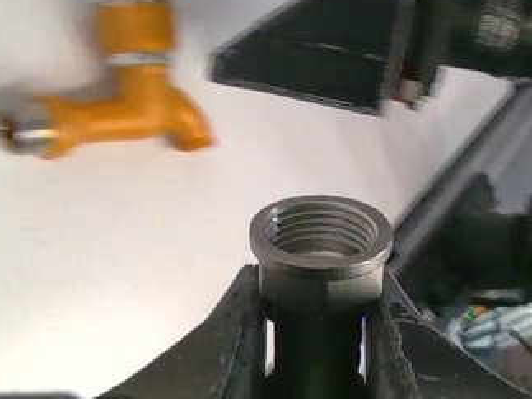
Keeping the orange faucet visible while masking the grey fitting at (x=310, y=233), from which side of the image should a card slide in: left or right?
right
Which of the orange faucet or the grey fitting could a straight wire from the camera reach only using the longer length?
the orange faucet
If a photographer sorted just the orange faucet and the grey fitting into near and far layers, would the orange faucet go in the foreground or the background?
the background
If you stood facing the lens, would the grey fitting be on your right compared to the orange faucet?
no
